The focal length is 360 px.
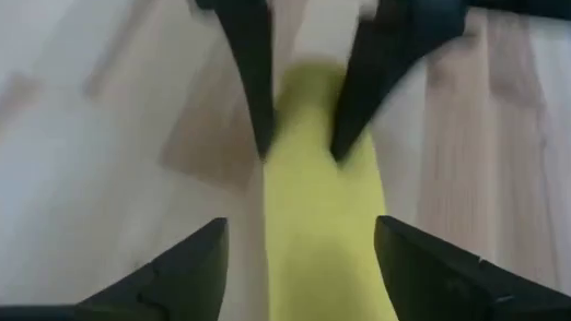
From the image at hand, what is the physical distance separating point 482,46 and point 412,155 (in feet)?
0.426

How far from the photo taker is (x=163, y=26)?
0.751ft

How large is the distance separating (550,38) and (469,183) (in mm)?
178

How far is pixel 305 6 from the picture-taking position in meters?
0.265

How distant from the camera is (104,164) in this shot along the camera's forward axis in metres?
0.175

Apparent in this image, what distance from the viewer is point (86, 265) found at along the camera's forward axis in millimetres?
150

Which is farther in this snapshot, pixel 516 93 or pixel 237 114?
pixel 516 93

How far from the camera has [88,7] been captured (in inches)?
8.91

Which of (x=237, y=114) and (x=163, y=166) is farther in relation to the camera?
(x=237, y=114)

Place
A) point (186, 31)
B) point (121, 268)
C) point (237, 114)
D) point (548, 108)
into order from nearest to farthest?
point (121, 268) < point (237, 114) < point (186, 31) < point (548, 108)

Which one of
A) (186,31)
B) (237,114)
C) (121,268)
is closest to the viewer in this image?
(121,268)

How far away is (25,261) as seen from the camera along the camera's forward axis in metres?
0.146

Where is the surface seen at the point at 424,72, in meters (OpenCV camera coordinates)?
(0.097, -0.061, 0.254)

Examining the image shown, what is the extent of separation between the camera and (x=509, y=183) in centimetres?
22.0

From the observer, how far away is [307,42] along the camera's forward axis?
0.247 meters

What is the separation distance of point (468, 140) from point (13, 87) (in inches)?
10.69

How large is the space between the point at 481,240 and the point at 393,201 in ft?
0.170

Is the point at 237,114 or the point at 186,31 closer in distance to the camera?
the point at 237,114

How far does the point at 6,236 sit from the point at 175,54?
13.5 cm

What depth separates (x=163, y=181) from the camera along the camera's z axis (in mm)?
177

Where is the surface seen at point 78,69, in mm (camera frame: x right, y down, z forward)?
(-122, -54, 201)

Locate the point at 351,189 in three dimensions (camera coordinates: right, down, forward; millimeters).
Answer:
(31, 14, 170)

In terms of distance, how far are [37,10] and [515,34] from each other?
35.1 centimetres
